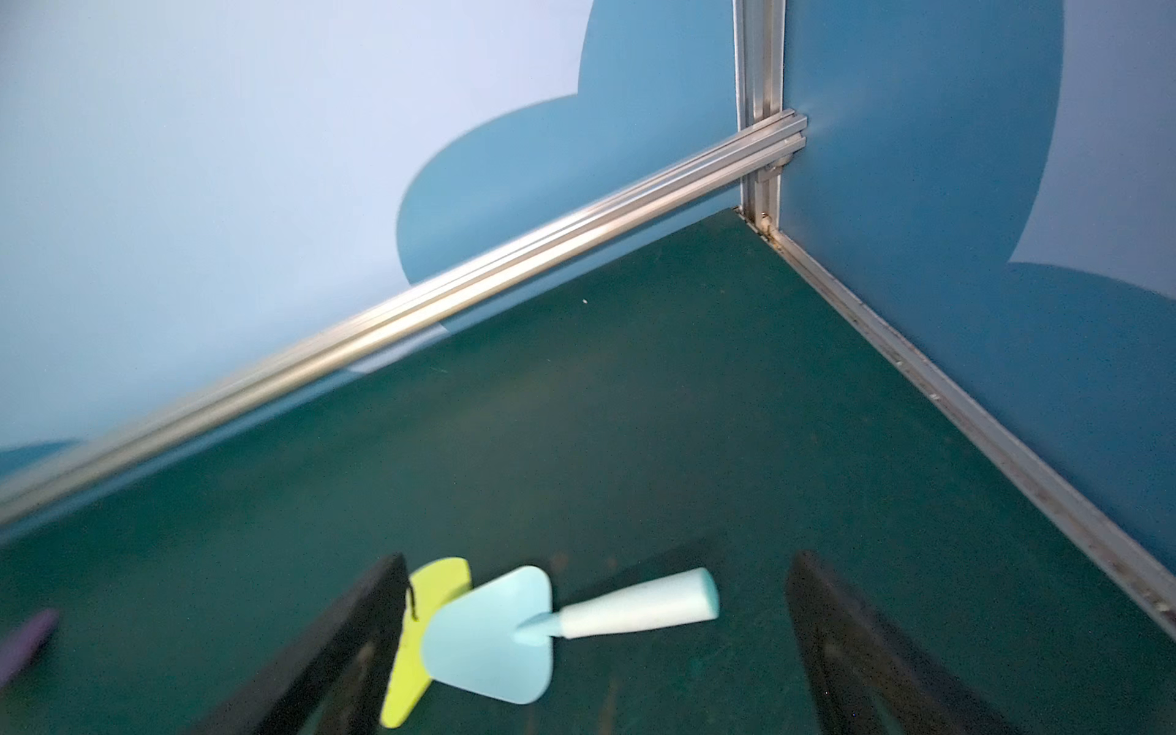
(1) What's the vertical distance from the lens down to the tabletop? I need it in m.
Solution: 0.316
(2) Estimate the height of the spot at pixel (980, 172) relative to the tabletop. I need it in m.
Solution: 0.125
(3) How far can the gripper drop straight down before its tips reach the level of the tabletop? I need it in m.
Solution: 0.216
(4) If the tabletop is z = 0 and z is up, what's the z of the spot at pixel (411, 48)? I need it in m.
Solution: 0.257
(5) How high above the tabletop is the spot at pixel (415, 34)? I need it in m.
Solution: 0.263
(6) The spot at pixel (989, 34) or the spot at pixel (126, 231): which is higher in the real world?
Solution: spot at pixel (126, 231)
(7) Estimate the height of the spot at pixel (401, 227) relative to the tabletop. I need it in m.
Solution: 0.135
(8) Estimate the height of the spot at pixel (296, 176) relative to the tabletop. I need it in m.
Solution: 0.213
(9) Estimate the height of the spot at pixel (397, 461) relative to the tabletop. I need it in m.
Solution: 0.000
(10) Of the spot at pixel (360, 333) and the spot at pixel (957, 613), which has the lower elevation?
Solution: spot at pixel (957, 613)
